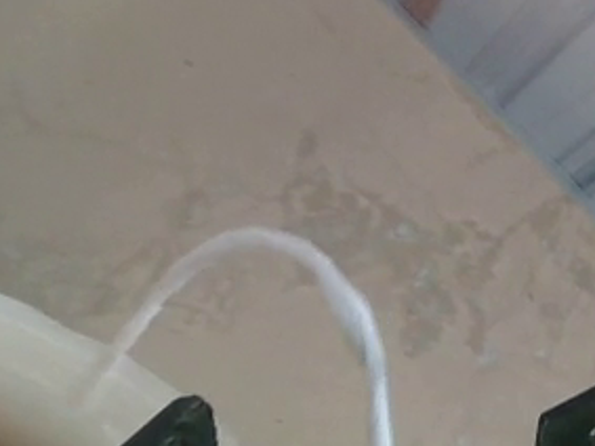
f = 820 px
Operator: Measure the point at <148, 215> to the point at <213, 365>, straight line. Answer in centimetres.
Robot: Somewhere around 9.9 cm.
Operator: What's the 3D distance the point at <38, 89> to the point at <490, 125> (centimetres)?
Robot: Around 34.6 cm, point to point.
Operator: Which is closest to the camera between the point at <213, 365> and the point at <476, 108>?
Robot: Should be the point at <213, 365>.
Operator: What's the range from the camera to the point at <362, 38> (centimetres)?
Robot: Roughly 64.6 cm.
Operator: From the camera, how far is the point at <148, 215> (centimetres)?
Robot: Somewhere near 51.4 cm.
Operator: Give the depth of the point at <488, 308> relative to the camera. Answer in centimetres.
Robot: Somewhere near 57.8 cm.
